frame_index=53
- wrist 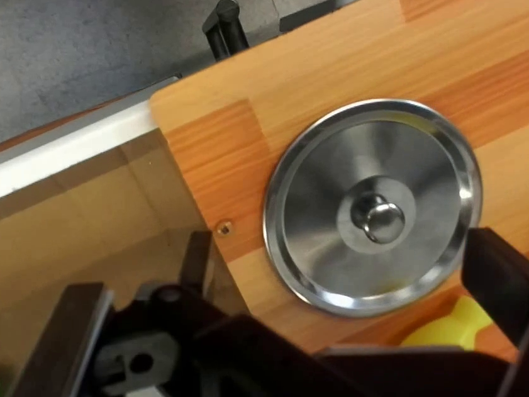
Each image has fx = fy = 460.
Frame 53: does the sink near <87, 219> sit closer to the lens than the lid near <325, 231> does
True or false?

False.

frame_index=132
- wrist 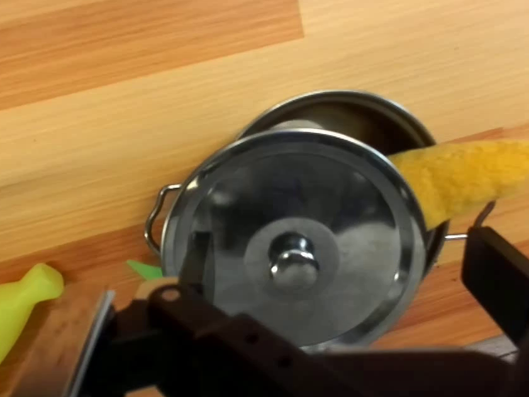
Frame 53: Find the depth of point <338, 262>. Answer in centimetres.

Approximately 20.5 cm.

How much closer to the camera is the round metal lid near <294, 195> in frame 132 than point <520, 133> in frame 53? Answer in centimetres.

4.7 cm.

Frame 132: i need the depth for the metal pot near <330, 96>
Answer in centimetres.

Approximately 19.7 cm.

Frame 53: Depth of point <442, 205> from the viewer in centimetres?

Approximately 20.3 cm.

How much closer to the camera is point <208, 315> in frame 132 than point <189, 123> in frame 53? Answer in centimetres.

8.2 cm.

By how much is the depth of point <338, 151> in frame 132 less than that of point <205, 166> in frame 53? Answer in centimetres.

3.2 cm.

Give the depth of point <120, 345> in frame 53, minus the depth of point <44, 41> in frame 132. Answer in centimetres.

-8.2 cm.

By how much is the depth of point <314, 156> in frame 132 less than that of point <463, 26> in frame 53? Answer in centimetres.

3.2 cm.

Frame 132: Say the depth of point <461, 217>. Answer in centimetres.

Approximately 22.3 cm.

